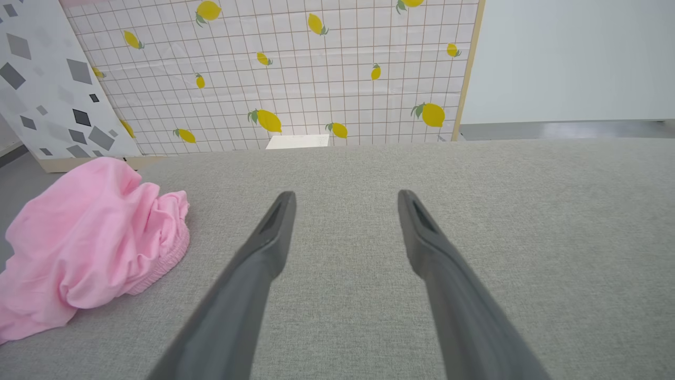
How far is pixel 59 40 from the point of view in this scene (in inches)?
29.84

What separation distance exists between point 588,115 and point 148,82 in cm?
166.5

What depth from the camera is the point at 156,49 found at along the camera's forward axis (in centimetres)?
78.0

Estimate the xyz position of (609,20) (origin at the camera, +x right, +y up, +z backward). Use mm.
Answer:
(913, 528, -792)

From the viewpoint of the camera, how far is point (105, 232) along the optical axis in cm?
20.1

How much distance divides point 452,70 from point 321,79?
0.409 metres

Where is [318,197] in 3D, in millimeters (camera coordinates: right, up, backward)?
(-22, -22, -318)

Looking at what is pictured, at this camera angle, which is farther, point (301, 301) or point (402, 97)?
point (402, 97)

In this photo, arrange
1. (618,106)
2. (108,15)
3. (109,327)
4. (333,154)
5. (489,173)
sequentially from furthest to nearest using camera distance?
(618,106) → (108,15) → (333,154) → (489,173) → (109,327)

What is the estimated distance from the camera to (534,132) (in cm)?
105.8

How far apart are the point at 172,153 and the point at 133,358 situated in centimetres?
98.5

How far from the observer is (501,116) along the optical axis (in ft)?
3.329

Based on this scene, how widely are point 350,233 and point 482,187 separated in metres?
0.178

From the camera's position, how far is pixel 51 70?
817 mm

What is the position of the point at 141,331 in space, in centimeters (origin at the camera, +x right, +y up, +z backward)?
(-16.1, -12.6, -20.2)

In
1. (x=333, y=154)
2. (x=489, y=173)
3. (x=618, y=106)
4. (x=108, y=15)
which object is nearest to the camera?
(x=489, y=173)

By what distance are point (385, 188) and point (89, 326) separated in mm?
320

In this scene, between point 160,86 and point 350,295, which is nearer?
point 350,295

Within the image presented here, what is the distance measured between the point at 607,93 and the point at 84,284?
151.4 cm

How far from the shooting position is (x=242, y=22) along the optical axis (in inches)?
28.75

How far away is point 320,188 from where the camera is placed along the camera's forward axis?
0.333 meters

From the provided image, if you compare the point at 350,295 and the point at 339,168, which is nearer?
the point at 350,295

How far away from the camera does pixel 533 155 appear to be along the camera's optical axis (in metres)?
0.373
